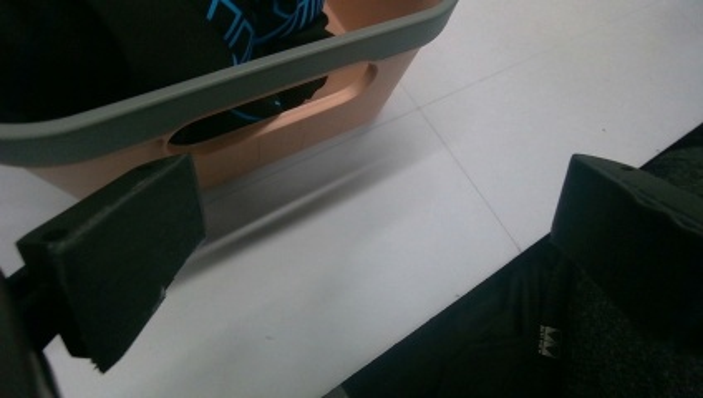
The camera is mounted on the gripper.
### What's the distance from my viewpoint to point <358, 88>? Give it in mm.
About 163 millimetres.

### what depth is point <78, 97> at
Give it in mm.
About 104 millimetres.

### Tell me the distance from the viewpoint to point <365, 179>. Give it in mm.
About 205 millimetres.

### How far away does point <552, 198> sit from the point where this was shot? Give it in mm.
About 226 millimetres.

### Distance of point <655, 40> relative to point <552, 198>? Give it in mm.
About 212 millimetres.

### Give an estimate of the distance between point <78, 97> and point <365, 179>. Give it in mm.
About 135 millimetres.

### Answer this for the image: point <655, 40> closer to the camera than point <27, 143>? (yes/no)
No.

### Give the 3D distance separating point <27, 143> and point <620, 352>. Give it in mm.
About 268 millimetres.

